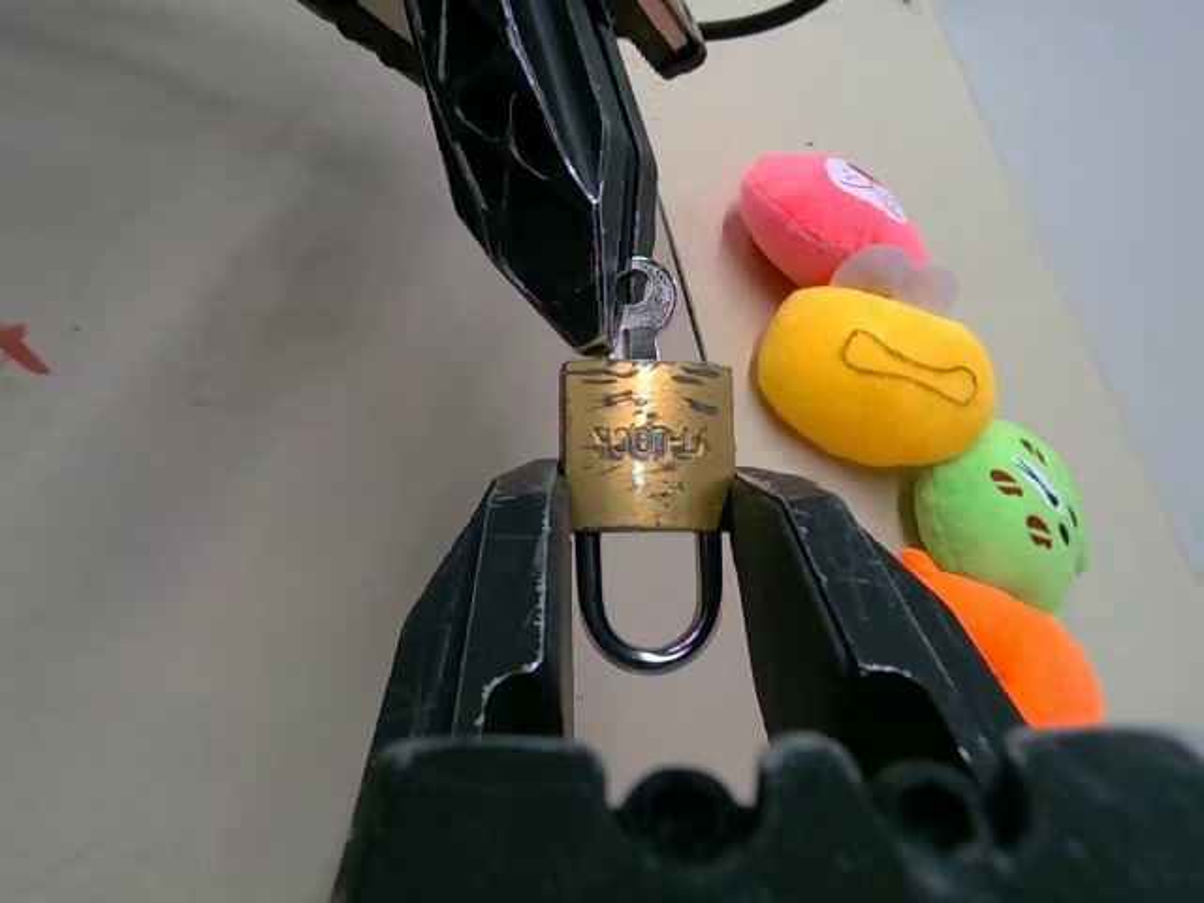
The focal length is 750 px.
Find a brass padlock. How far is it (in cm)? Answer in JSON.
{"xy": [646, 424], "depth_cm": 11.2}
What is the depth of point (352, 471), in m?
0.201
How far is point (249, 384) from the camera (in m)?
0.195
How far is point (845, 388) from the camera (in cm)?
29.1
